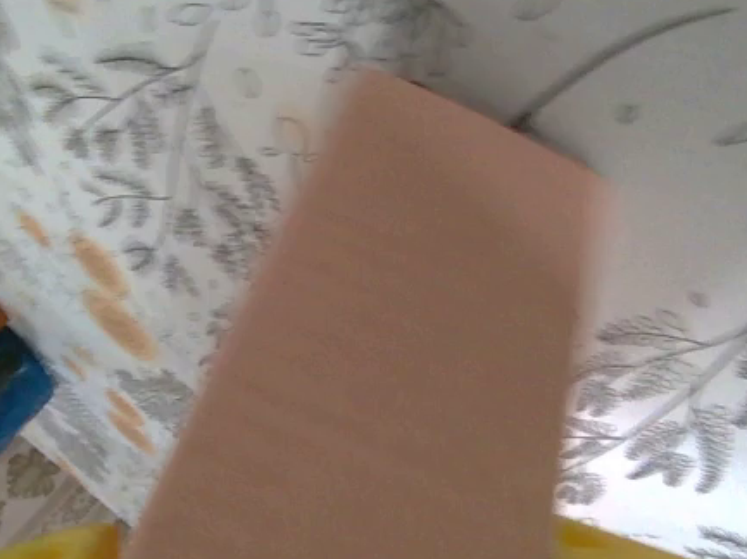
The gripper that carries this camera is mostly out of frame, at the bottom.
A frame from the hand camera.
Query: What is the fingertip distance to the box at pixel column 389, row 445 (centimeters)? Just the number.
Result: 2.8
